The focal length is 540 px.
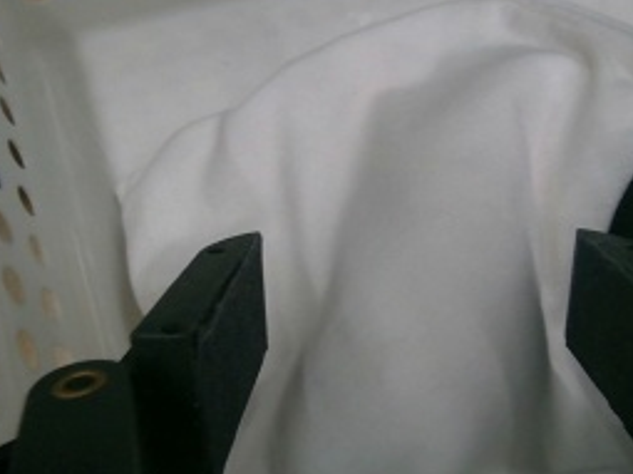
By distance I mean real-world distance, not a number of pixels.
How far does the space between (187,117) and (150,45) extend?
0.112ft

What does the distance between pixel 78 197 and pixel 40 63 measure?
0.054 meters

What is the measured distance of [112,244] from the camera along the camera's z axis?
6.59 inches

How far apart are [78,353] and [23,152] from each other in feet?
0.196

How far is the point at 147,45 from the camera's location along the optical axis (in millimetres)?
198

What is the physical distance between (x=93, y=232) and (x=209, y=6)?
9.6cm

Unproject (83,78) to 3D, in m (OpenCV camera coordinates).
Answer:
(-0.079, -0.055, 0.192)

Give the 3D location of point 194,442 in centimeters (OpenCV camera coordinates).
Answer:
(-1.4, 2.5, 6.7)

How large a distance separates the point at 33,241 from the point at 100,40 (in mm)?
90

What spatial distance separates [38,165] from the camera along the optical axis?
0.537 feet

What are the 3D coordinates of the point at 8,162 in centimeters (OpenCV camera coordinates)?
(-7.8, -1.9, 14.5)

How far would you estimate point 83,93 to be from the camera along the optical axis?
0.190 m

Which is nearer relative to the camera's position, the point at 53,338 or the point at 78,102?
the point at 53,338

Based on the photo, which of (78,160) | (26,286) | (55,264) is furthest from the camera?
(78,160)

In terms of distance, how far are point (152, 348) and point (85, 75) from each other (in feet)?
0.510

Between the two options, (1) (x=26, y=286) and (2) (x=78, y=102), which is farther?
(2) (x=78, y=102)

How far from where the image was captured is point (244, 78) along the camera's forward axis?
0.632 feet

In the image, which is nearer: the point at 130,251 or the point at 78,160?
the point at 130,251

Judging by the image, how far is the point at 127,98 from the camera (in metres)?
0.190

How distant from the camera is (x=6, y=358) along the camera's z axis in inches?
4.31

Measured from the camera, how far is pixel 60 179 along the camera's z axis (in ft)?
0.564

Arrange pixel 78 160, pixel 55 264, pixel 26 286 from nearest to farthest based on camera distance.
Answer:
1. pixel 26 286
2. pixel 55 264
3. pixel 78 160

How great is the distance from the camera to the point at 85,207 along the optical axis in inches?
6.72
